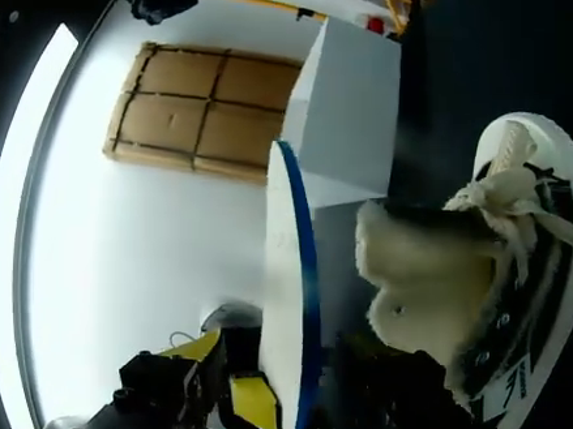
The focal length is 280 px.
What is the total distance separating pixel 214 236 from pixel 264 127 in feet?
2.174

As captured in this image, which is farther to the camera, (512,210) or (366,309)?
(366,309)

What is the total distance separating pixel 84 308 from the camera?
132.3 cm

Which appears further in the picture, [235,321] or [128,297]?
[128,297]

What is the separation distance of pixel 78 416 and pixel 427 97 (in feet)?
8.237

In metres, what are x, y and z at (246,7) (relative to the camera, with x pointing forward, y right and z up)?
(1.588, -0.287, 1.524)

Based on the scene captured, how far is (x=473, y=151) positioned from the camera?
22.0cm

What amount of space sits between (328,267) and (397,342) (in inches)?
16.22

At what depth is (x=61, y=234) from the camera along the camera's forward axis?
4.404 feet

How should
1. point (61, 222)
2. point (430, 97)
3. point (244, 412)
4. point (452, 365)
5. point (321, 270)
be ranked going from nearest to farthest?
1. point (452, 365)
2. point (244, 412)
3. point (430, 97)
4. point (321, 270)
5. point (61, 222)

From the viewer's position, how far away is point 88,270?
135.6 centimetres

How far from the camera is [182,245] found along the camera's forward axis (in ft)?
4.819

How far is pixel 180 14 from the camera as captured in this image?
1.529m

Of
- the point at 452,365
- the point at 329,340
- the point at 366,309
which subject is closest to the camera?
the point at 452,365

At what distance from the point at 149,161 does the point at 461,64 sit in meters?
1.537

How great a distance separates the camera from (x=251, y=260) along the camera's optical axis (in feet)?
4.999

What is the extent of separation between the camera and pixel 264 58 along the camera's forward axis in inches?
59.20

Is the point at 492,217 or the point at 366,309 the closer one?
the point at 492,217

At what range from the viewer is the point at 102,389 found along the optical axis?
1.274 meters

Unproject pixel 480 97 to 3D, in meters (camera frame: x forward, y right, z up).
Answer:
(0.209, 0.194, 0.123)

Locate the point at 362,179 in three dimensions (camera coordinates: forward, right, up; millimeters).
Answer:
(378, 106, 50)

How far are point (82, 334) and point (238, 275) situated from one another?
3.737 feet

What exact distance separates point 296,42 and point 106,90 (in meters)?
1.316
